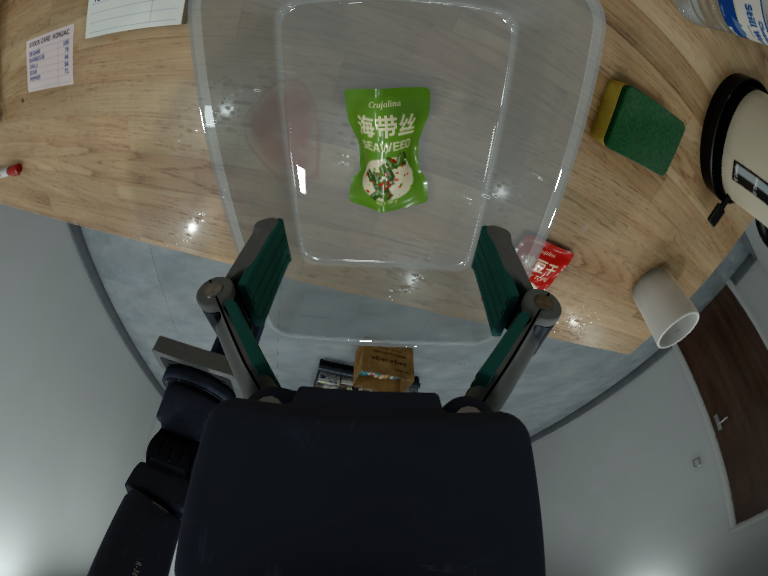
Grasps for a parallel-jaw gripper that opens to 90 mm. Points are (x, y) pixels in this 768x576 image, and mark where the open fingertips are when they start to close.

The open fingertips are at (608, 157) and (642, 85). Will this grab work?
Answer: Yes

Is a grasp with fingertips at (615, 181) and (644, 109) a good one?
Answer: No

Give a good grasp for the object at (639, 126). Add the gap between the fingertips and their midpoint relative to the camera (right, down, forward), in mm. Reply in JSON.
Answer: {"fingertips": [[619, 162], [648, 88]], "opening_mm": 86, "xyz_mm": [242, -156, 192]}

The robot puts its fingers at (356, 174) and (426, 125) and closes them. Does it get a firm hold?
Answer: No

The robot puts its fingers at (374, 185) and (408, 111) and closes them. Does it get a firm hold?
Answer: No

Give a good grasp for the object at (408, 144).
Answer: [[346, 148], [434, 153]]

